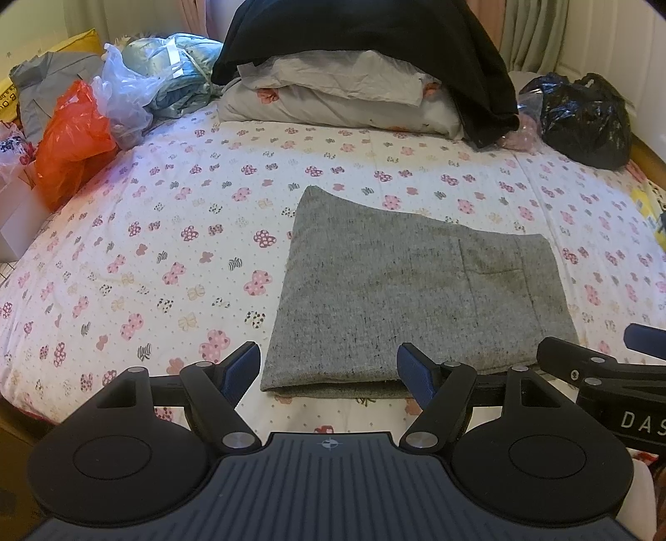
- Given the spot at (322, 234) and the spot at (181, 120), return the one farther from the camera. Return JSON.
- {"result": "spot at (181, 120)"}
- Tell me the distance from the camera to the spot at (339, 395). [cm] Return JSON.
- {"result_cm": 24.6}
- Which is nearest the camera out of the spot at (267, 72) and the spot at (123, 311)? Return JSON.
- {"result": "spot at (123, 311)"}
- the depth at the spot at (486, 327)? [cm] Return JSON.
- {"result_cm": 23.0}
- How far off is the spot at (160, 300) from whoever took this picture? [cm] Return JSON.
- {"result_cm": 31.7}
- For the log: distance between the spot at (339, 395) and the spot at (123, 311)? [cm] Return JSON.
- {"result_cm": 26.6}
